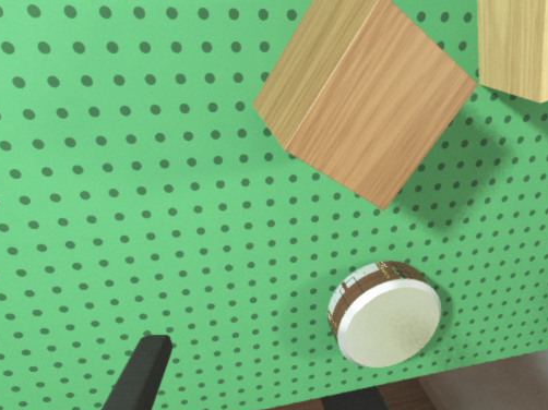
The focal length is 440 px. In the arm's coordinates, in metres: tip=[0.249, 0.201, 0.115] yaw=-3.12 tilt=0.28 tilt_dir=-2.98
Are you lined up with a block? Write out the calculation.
Block: at (361, 95)
Going straight down, the gripper lands at: (250, 131)
Offset right in the image ~ 0.036 m
Offset up in the image ~ 0.033 m
Image right, in the arm's axes = (cos(yaw), sin(yaw)) = (cos(-3.12), sin(-3.12)) = (-1.000, -0.022)
Image up, in the arm's axes = (-sin(yaw), cos(yaw)) = (0.022, -1.000)
Move = offset right * image right + offset up * image up = 0.036 * (-1.000, -0.022) + 0.033 * (0.022, -1.000) = (-0.035, -0.034) m
Goal = tip + move = (0.249, 0.201) + (-0.035, -0.034) = (0.214, 0.167) m
Distance to move = sqrt((-0.035)**2 + (-0.034)**2) = 0.049 m
Lined up (within 0.02 m)? 0.049 >= 0.02, so no
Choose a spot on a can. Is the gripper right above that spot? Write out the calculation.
Can: at (383, 314)
Going straight down, the gripper lands at: (250, 131)
Offset right in the image ~ 0.078 m
Offset up in the image ~ -0.133 m
Image right, in the arm's axes = (cos(yaw), sin(yaw)) = (cos(-3.12), sin(-3.12)) = (-1.000, -0.022)
Image up, in the arm's axes = (-sin(yaw), cos(yaw)) = (0.022, -1.000)
Move = offset right * image right + offset up * image up = 0.078 * (-1.000, -0.022) + (-0.133) * (0.022, -1.000) = (-0.081, 0.131) m
Goal = tip + move = (0.249, 0.201) + (-0.081, 0.131) = (0.168, 0.332) m
Distance to move = sqrt((-0.081)**2 + 0.131**2) = 0.154 m
Lined up (within 0.02 m)? 0.154 >= 0.02, so no
